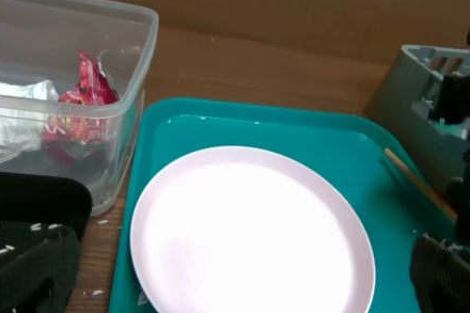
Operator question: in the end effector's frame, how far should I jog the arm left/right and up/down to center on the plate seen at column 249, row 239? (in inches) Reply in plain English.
To line the gripper up with the plate seen at column 249, row 239 in its own frame, it should move 0.1 inches to the right and 5.3 inches down.
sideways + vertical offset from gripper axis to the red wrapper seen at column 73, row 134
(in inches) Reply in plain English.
To line the gripper up with the red wrapper seen at column 73, row 134 in its own frame, it should move 4.5 inches to the left and 1.3 inches down.
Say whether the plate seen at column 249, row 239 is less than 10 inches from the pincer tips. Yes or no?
yes
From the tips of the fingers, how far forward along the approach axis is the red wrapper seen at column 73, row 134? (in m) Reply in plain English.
For the fingertips to be even with the red wrapper seen at column 73, row 134, the arm must advance 0.129 meters.
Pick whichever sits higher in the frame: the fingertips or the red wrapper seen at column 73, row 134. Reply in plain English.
The red wrapper seen at column 73, row 134 is higher in the frame.
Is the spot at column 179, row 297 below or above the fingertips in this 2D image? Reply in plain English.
In the 2D image, the spot at column 179, row 297 is below the fingertips.
